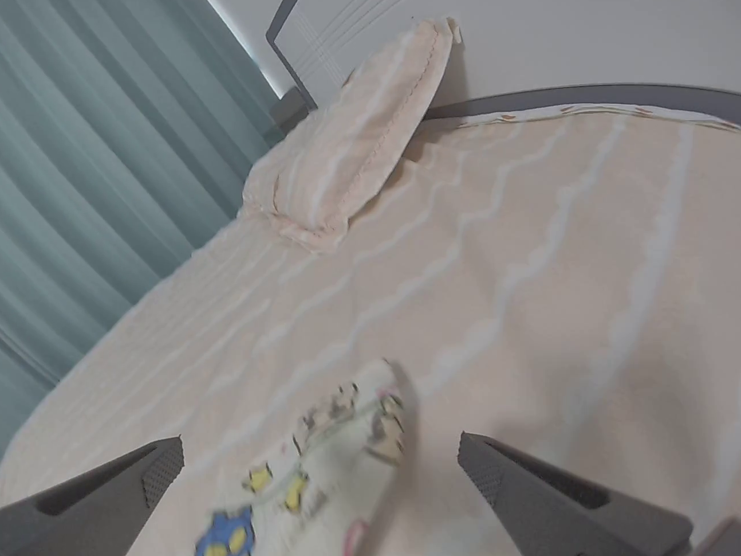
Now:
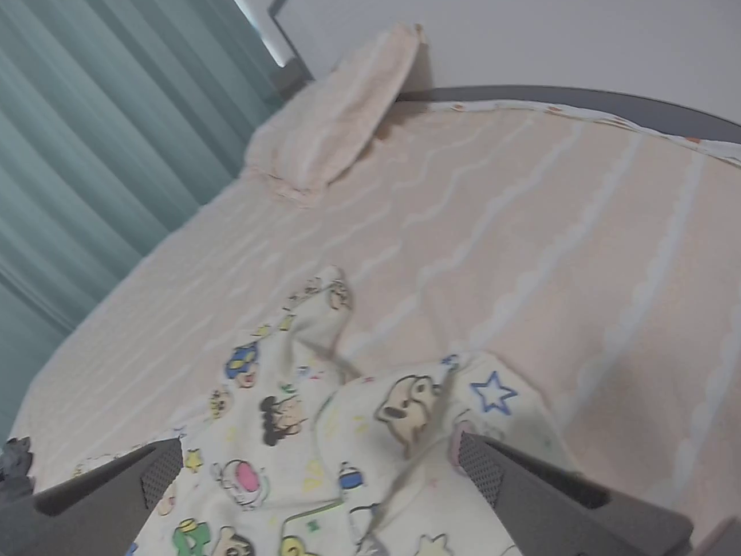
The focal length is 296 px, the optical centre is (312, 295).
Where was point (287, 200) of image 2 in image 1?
[294, 244]
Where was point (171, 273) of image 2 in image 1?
[153, 335]
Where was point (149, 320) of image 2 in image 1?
[119, 400]
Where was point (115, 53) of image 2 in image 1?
[106, 86]
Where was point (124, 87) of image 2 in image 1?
[115, 123]
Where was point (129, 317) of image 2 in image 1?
[103, 388]
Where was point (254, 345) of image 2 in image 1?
[246, 518]
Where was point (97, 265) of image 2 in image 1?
[85, 315]
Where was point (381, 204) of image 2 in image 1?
[444, 246]
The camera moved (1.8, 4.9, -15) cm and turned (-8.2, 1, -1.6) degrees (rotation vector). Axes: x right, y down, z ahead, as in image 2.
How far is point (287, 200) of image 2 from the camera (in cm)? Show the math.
Match in image 1: (294, 244)
Lens distortion: small
Corrected for the turn = (294, 244) rotated by (8.2, -1, 1.6) degrees = (290, 198)
Disparity in x = 290 − 287 = 3 px, too small to triangulate
Depth ≈ 56.5 cm
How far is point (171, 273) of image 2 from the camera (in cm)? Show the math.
Match in image 1: (153, 335)
Lens distortion: too large to triangulate
Depth ≈ 73.1 cm
